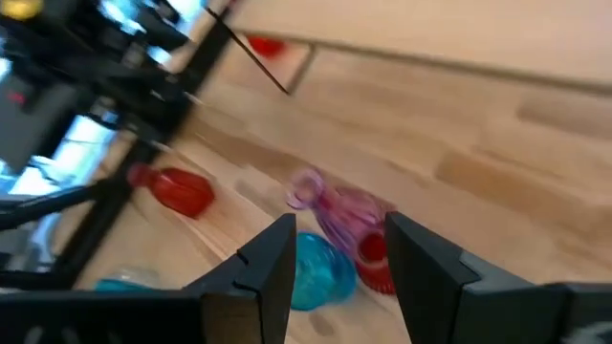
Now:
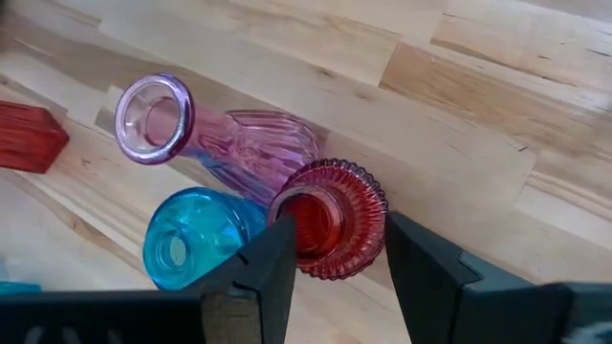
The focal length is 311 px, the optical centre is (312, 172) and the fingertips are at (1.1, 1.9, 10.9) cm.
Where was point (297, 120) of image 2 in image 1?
[374, 197]
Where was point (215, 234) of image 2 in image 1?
[314, 266]
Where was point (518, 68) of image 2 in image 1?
[537, 170]
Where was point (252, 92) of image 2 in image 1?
[344, 175]
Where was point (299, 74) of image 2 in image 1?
[378, 165]
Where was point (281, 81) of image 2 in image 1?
[365, 170]
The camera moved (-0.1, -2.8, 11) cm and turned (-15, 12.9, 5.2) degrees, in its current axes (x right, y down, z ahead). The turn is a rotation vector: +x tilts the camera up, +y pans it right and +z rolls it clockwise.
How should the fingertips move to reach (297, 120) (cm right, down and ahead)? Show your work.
Match in image 1: (374, 197)
Lens distortion: small
Corrected for the turn = (374, 197) rotated by (15, -12.9, -5.2) degrees = (302, 112)
Shift in y = 112 - 120 = -8 px, too small to triangulate
Depth: about 24.3 cm
Right of the camera = (x - centre x) * depth / focal length = (297 - 312) * 24.3 / 311 = -1.2 cm
Down from the camera = (y - centre y) * depth / focal length = (120 - 172) * 24.3 / 311 = -4.1 cm
From the fingertips = (right, down, depth) - fingertips = (-1.2, -4.1, 24.3) - (1.1, 1.9, 10.9) = (-2.3, -6.0, 13.4) cm
Between the fingers? no
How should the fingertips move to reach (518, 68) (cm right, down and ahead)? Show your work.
Match in image 1: (537, 170)
Lens distortion: small
Corrected for the turn = (537, 170) rotated by (15, -12.9, -5.2) degrees = (446, 76)
Shift in x = 446 - 518 = -72 px
Pixels from centre = 446 - 312 = 134 px
Depth = (focal length * move right - pixels from centre * move ahead) / shift = (311 * (-0.1) - 134 * 11) / (-72) = (-31.1 - 1474) / (-72) = -1505.1 / (-72) = 20.9 cm
Right of the camera: about 14.1 cm
Down from the camera: about -7.1 cm
From the fingertips = (right, down, depth) - fingertips = (14.1, -7.1, 20.9) - (1.1, 1.9, 10.9) = (13.0, -9.0, 10.0) cm
Between the fingers? no
